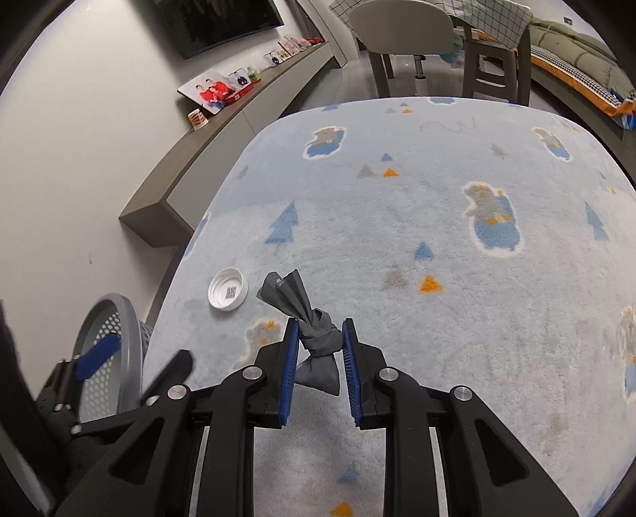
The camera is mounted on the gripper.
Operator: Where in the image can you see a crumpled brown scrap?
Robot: Not in frame.
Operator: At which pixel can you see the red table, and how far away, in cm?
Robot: Not in the image.
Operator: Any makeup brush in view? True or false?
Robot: False.
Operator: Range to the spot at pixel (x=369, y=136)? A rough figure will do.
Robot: About 29 cm.
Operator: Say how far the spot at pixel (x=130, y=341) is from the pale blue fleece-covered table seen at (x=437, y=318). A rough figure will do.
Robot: About 31 cm.
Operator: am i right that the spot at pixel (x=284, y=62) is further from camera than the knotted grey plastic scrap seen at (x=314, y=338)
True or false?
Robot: True.
